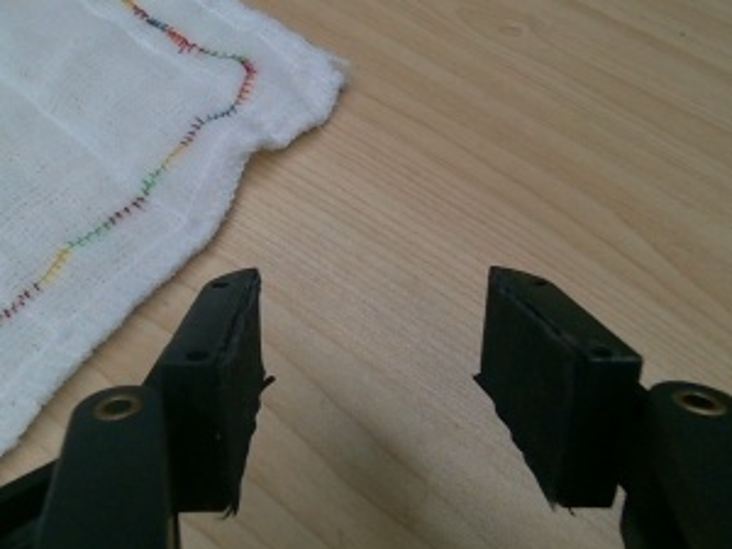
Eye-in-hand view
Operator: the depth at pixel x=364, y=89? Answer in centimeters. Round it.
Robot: It's roughly 20 centimeters from the lens.
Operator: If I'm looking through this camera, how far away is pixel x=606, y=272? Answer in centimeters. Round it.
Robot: Somewhere near 17 centimeters.
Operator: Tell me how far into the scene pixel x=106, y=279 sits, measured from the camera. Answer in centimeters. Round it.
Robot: Somewhere near 14 centimeters.
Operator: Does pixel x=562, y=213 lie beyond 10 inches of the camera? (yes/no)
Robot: no
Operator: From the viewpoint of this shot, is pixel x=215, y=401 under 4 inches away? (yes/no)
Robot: yes
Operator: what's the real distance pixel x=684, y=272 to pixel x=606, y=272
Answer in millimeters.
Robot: Roughly 27 millimeters in a straight line.
